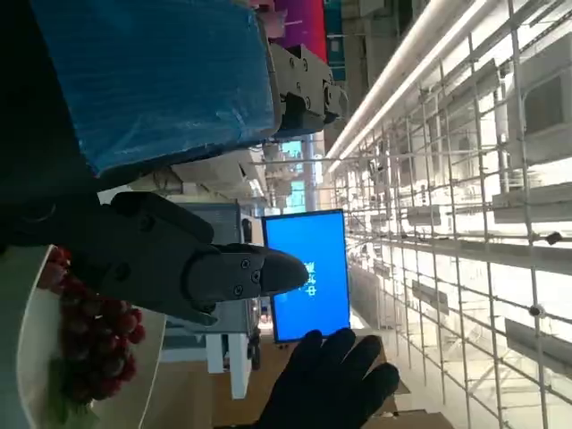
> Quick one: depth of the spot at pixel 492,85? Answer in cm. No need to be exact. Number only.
337
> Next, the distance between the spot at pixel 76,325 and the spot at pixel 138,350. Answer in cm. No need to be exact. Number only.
11
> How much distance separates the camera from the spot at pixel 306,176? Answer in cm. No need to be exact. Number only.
571
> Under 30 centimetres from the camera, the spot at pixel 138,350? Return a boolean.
false
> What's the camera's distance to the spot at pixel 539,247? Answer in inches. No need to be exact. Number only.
114
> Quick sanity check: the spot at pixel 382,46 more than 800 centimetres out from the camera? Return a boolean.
false
